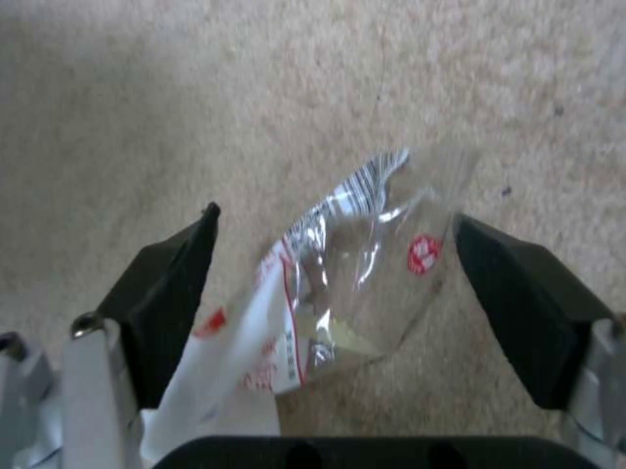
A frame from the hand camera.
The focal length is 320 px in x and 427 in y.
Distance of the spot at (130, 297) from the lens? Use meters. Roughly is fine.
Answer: 0.08 m
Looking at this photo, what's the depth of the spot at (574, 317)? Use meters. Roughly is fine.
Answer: 0.07 m
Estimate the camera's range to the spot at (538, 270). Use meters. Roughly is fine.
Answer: 0.09 m
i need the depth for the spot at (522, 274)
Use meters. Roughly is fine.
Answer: 0.09 m
